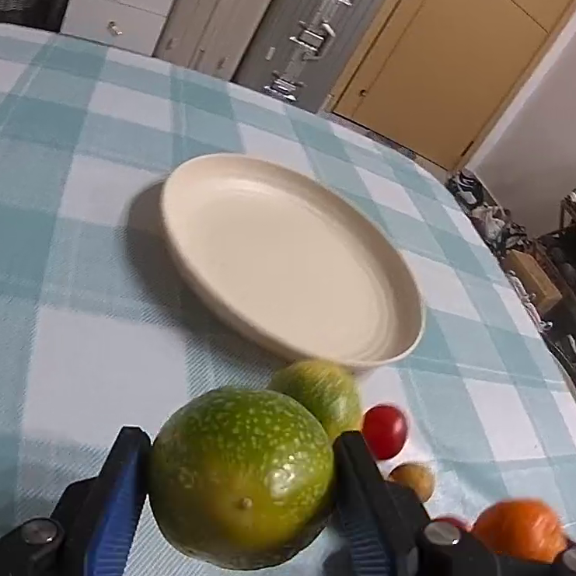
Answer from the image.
The depth of the speckled green fruit at pixel (242, 466) relative to the round cream plate at pixel (273, 249), from the camera's perspective: closer.
Along the image's vertical axis, the round cream plate at pixel (273, 249) is displaced from the speckled green fruit at pixel (242, 466) in this direction: up.
